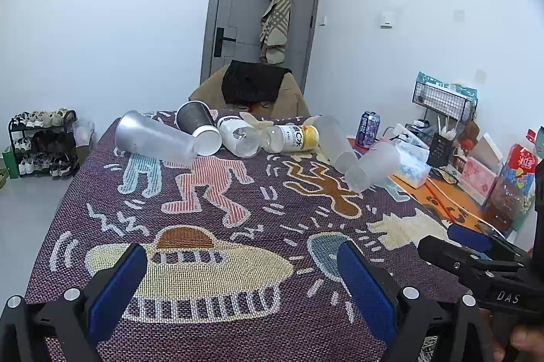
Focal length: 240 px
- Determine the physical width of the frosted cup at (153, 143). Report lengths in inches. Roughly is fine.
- approximately 3 in
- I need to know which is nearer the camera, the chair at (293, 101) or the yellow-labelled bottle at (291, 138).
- the yellow-labelled bottle
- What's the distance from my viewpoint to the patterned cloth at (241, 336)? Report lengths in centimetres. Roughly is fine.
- approximately 18 cm
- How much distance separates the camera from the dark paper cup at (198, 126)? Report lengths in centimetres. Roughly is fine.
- approximately 46 cm
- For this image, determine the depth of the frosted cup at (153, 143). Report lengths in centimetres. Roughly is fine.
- approximately 41 cm
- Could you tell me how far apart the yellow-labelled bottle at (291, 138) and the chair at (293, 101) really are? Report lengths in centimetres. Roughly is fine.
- approximately 58 cm
